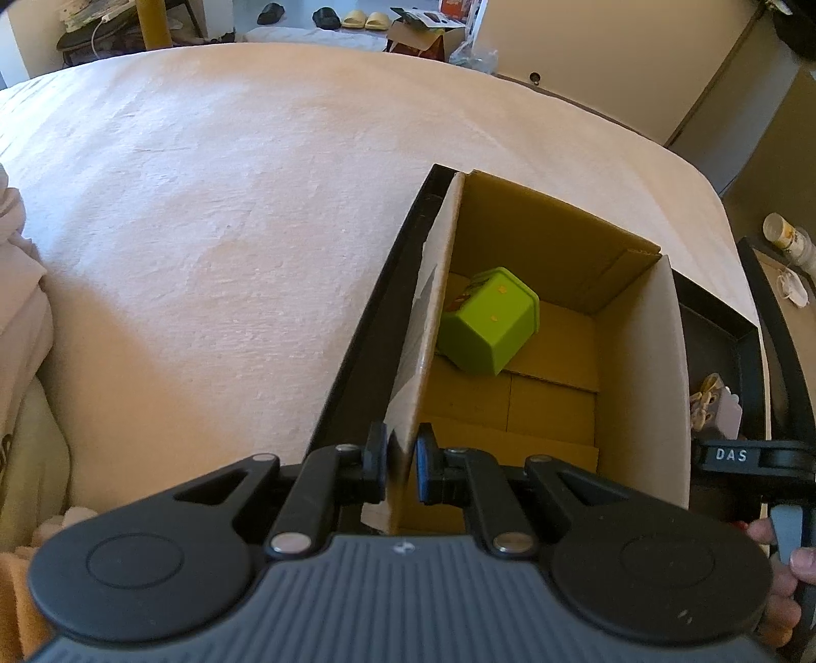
If the open cardboard box near (x=642, y=383) gets towed away from the middle of the image, which side goes last, left or right? Answer in JSON. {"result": "left"}
If I poke the pale bed cover near (x=229, y=229) on its left side, will it slide toward the centre of the photo? Answer in JSON. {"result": "yes"}
Which half, bottom or top, does the pale bed cover near (x=229, y=229) occupy after the frame is given a three-quarter turn anticlockwise? Answer in JSON. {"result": "top"}
